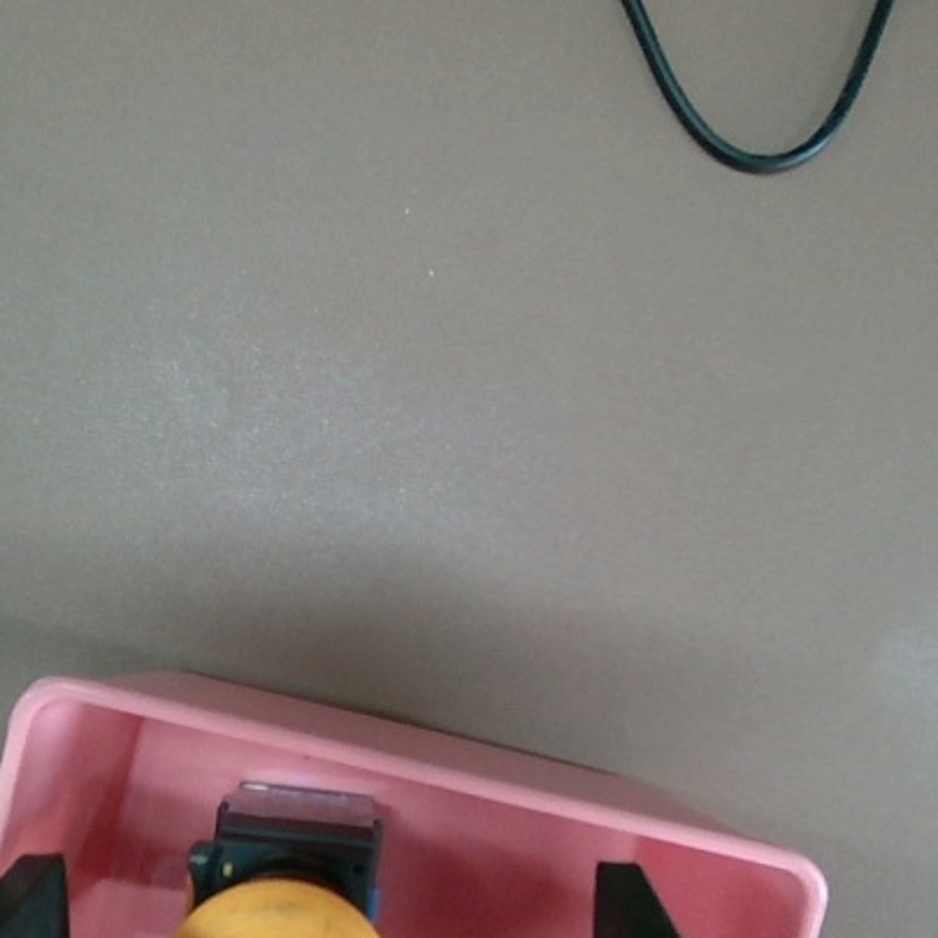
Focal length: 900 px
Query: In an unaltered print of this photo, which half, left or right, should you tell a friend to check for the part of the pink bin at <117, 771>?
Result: left
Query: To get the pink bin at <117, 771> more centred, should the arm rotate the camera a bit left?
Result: yes
